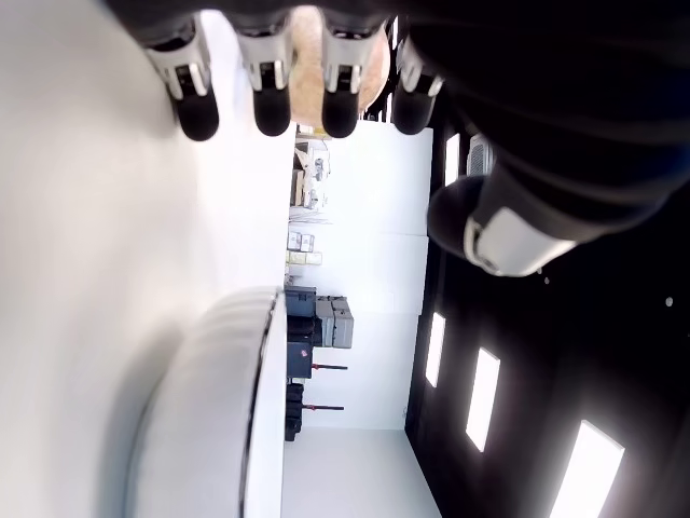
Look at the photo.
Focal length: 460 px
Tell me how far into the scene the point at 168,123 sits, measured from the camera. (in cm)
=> 12.4
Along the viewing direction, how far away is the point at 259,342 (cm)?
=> 10.3
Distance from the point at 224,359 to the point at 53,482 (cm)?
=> 5.2
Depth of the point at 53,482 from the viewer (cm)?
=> 6.3
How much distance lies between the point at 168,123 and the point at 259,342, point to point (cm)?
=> 7.2
